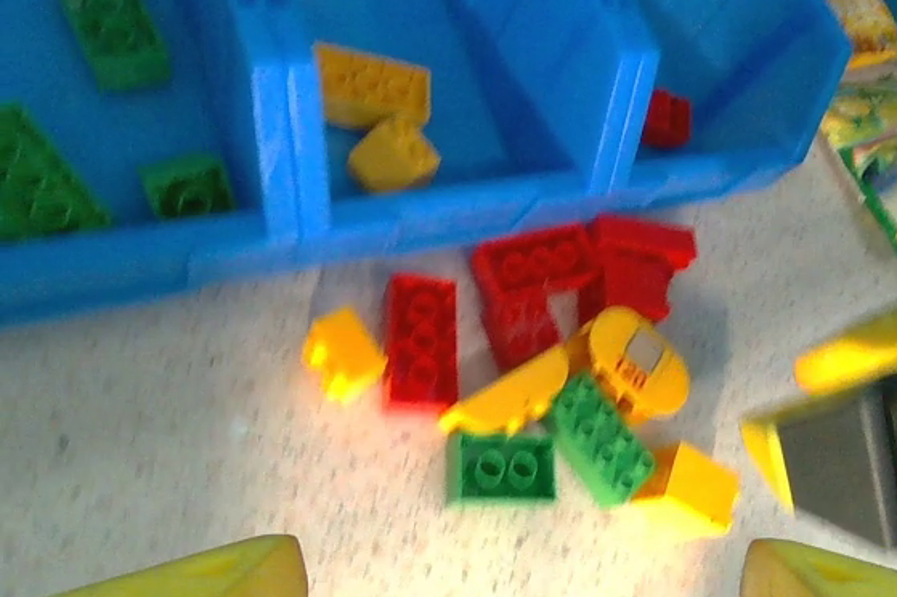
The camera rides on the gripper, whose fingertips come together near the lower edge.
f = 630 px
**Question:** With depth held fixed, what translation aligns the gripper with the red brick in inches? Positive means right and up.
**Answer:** [+3.6, +0.8]

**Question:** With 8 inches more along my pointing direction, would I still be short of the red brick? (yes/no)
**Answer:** yes

